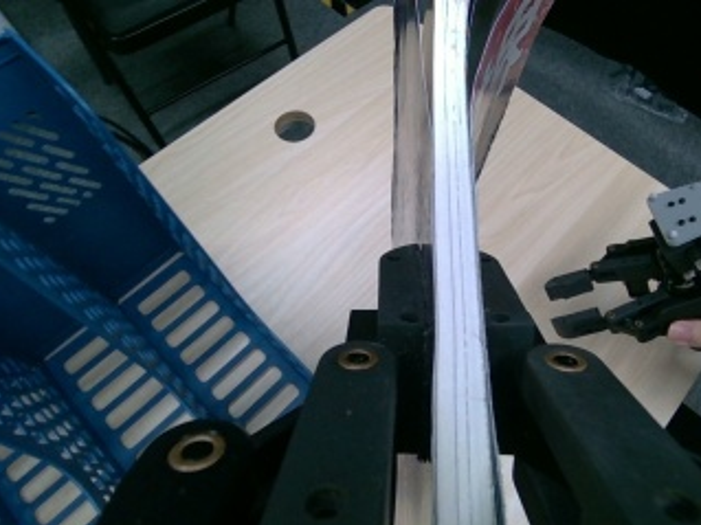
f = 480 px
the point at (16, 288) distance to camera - 410 mm
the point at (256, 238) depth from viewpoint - 530 mm
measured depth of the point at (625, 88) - 1339 mm
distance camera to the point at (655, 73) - 1273 mm
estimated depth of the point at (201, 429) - 66 mm
